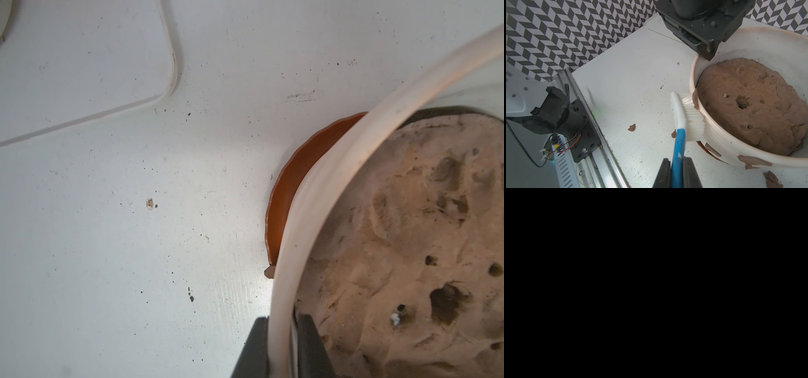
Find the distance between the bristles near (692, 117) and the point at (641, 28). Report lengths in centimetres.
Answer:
~57.4 centimeters
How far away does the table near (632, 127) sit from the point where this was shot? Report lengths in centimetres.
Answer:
Its depth is about 32.8 centimeters.
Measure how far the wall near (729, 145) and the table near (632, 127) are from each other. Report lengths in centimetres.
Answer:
About 25.9 centimeters, straight-line.
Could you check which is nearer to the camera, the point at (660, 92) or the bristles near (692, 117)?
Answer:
The nearer one is the bristles near (692, 117).
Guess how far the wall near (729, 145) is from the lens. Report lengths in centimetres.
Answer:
Its depth is about 11.5 centimeters.
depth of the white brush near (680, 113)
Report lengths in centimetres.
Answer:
I'd say 11.6 centimeters.
